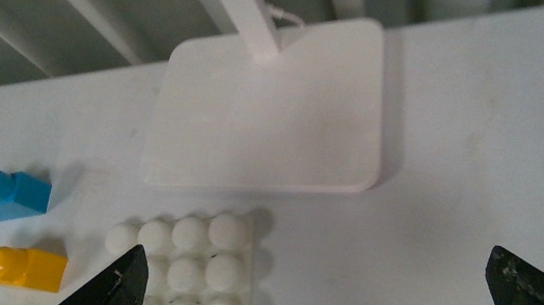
Is the yellow block further left than the gripper is? yes
Given the gripper's current pointing direction, how far ahead of the fingertips is the yellow block (cm)? 19 cm
Based on the wrist camera, what up or down move of the end effector aligns it with the yellow block (cm)? down by 19 cm
